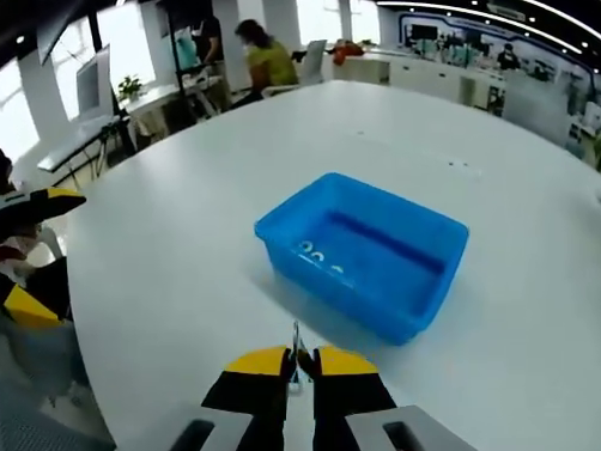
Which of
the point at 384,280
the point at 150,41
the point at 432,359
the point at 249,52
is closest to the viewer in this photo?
the point at 432,359

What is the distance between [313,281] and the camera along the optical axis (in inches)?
8.44

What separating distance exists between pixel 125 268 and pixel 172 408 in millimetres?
195

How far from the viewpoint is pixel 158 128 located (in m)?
2.494

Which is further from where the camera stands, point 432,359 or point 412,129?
point 412,129

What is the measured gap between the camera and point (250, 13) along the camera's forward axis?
2776 mm

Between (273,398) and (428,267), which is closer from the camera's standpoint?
(273,398)

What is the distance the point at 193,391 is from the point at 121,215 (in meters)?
0.333

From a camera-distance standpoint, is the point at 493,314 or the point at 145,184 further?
the point at 145,184

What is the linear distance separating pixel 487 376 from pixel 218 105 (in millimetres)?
2710

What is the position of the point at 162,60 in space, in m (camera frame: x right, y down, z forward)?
(-2.287, -2.740, 3.076)

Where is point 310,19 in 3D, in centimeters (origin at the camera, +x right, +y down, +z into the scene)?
(22.2, -431.9, 401.9)

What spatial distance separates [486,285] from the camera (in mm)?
207

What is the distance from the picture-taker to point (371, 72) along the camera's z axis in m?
3.011

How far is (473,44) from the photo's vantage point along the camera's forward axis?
3.011m

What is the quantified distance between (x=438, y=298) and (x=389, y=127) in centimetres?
47.5

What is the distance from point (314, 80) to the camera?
1.716 m

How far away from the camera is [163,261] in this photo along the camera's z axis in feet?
0.894

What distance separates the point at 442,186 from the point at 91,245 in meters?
0.561

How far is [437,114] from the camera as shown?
61.5 cm

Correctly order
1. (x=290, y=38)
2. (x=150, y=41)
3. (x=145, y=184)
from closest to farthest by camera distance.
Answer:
(x=145, y=184)
(x=150, y=41)
(x=290, y=38)

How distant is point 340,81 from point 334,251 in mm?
1000

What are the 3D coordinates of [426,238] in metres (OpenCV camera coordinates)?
(0.125, 0.013, 0.230)
